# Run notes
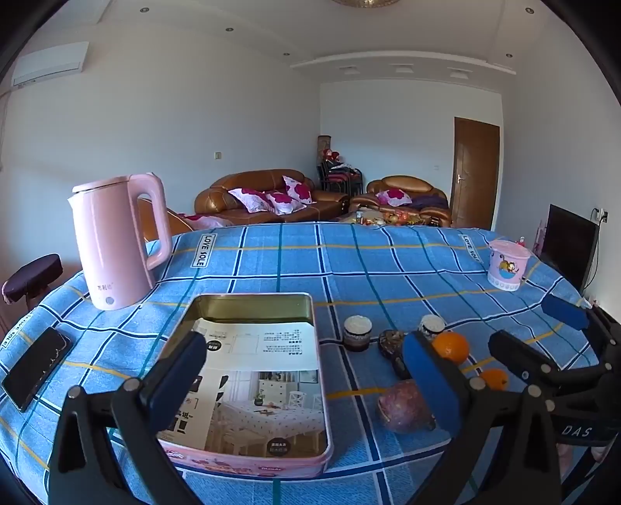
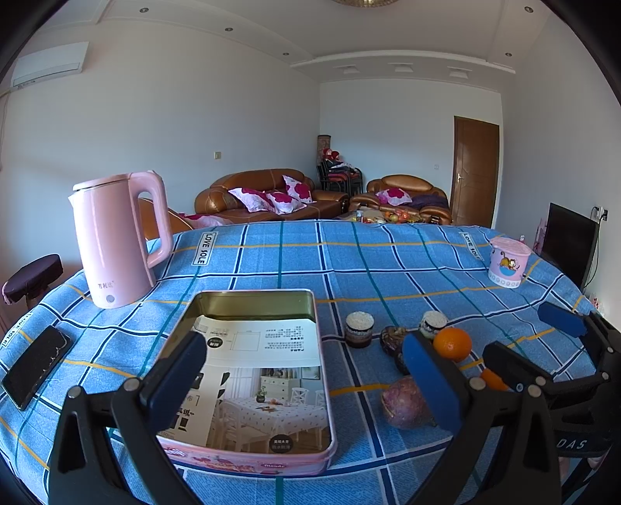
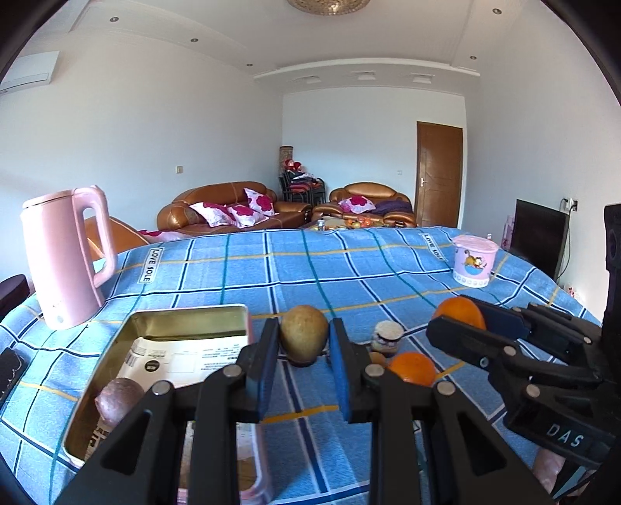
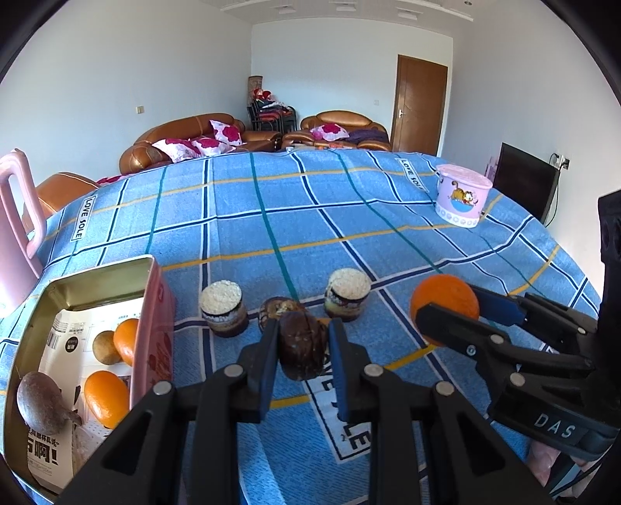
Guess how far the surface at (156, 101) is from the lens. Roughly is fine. Roughly 6 feet from the viewpoint.
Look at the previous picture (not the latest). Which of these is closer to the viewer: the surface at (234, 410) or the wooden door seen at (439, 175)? It looks like the surface at (234, 410) is nearer.
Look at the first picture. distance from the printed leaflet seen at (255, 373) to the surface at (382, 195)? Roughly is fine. About 12 feet, straight-line.
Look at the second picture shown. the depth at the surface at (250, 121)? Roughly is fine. It's roughly 9 feet from the lens.
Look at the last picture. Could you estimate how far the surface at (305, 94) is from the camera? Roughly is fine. The camera is 11 feet from the surface at (305, 94).
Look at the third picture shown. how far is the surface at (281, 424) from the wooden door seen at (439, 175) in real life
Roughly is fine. Around 15 feet.
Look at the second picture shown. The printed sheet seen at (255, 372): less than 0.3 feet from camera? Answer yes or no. No.
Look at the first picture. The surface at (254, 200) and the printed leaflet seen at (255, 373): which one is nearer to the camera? Looks like the printed leaflet seen at (255, 373).
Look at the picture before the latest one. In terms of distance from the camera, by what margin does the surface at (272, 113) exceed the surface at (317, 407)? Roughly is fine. 12 feet, approximately.
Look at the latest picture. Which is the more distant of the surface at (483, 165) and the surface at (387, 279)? Probably the surface at (483, 165).
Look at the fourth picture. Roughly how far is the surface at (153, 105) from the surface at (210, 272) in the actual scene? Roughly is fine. Roughly 10 feet.
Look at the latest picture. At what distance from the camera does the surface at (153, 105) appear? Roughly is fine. Somewhere near 6 feet.
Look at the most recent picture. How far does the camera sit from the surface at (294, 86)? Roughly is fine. 11 feet.
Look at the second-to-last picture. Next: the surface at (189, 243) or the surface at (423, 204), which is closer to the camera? The surface at (189, 243), I think.
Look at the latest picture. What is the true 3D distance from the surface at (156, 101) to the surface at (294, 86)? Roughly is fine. That's roughly 8 feet.
